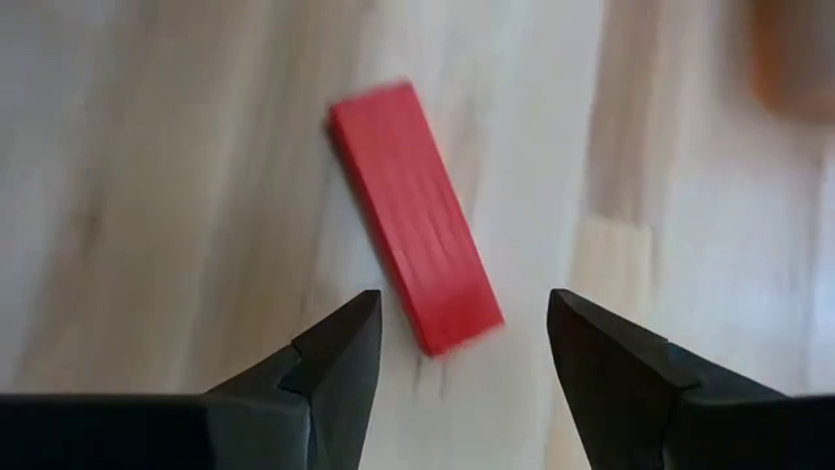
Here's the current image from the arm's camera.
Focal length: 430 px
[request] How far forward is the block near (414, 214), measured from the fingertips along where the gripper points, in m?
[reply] About 0.039 m
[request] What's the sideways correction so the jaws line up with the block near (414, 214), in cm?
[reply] Left: 1.3 cm
